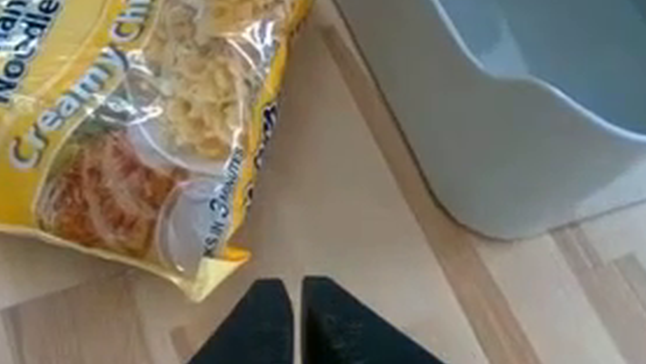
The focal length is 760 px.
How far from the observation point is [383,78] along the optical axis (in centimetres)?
26.9

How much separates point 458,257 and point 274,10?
101 millimetres

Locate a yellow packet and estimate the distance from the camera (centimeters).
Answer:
(89, 85), 20.9 centimeters

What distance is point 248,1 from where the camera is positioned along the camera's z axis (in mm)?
231

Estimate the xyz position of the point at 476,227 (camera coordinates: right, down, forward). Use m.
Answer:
(0.049, 0.015, 0.257)

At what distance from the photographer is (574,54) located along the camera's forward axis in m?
0.31

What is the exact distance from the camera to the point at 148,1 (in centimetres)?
22.4

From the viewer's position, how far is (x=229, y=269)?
210mm

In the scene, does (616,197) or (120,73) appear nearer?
(120,73)

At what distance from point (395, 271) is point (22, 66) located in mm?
132

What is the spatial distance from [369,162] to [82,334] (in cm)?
11.2

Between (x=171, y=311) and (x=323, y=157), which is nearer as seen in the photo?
(x=171, y=311)

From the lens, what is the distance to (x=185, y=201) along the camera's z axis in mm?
204

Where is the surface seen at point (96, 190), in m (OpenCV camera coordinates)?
(-0.063, 0.002, 0.203)

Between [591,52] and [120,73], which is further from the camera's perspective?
[591,52]

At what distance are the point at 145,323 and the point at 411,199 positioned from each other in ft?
0.33

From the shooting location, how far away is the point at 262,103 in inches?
8.94

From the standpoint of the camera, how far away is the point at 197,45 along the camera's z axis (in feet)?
0.72
